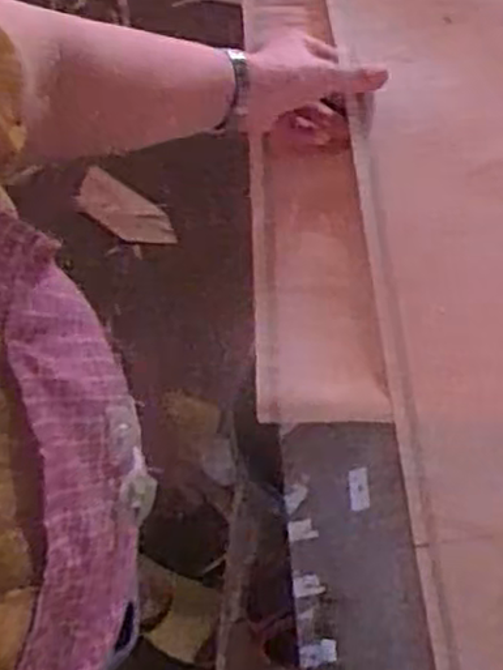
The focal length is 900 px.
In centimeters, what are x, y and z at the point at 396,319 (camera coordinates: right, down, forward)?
(11.1, -1.2, 68.3)

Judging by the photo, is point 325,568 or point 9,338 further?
point 325,568

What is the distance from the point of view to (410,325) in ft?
2.229

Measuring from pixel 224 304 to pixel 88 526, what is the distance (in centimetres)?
119.2

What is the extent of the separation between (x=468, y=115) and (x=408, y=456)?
0.276 metres

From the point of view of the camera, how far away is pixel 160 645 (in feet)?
4.425

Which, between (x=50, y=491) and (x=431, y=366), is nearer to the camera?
(x=50, y=491)

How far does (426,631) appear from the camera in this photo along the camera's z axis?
2.099ft

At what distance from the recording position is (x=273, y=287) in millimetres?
695

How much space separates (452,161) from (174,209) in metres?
0.880

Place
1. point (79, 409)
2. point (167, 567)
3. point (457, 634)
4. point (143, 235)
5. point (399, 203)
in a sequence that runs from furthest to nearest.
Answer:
point (143, 235)
point (167, 567)
point (399, 203)
point (457, 634)
point (79, 409)

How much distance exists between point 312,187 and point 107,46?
23.3 cm

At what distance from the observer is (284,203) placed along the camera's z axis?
2.292 feet

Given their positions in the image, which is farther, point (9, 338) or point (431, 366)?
point (431, 366)

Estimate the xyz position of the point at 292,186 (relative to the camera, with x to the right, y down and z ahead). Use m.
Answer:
(0.032, -0.118, 0.701)

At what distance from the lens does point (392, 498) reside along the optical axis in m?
0.657

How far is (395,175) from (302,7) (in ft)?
0.559

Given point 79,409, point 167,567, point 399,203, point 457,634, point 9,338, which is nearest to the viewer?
point 9,338

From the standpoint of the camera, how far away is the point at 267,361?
0.684m

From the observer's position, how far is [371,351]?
67.9cm

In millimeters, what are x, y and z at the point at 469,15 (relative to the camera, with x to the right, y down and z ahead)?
(180, -264, 719)

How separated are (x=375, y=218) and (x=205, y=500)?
0.789 m

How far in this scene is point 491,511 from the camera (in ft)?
2.122
